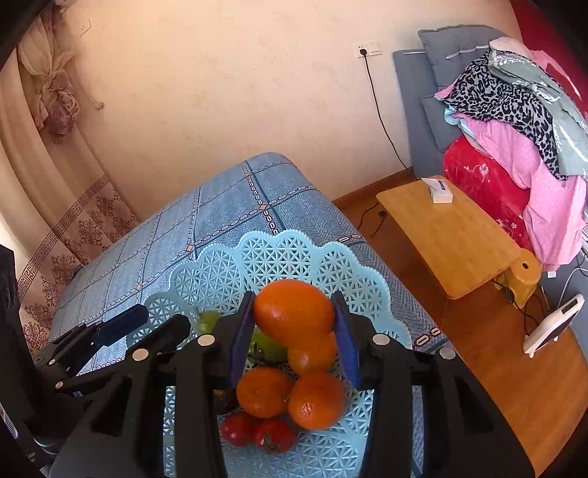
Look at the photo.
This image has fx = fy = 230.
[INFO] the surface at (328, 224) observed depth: 25.8 centimeters
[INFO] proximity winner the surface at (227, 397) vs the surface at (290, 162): The surface at (227, 397)
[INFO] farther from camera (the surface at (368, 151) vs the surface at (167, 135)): The surface at (368, 151)
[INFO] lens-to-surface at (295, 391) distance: 11.0 centimeters
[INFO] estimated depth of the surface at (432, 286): 76.4 centimeters
